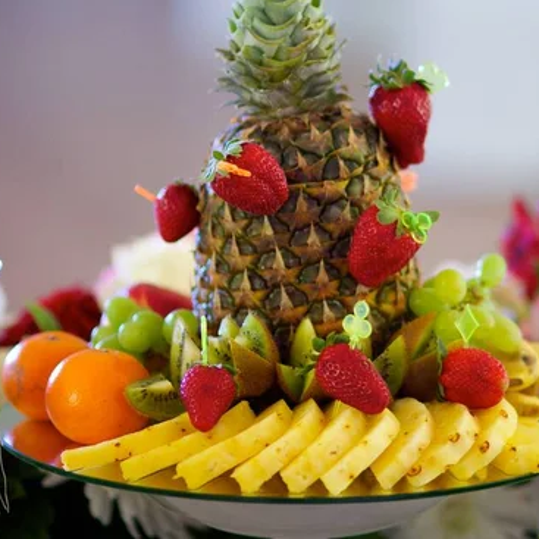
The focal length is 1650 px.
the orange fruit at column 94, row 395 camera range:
1.053 m
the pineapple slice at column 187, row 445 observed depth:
1.002 m
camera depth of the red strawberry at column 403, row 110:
1.105 m
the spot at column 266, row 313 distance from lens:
1.090 m
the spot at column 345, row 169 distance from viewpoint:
1.085 m
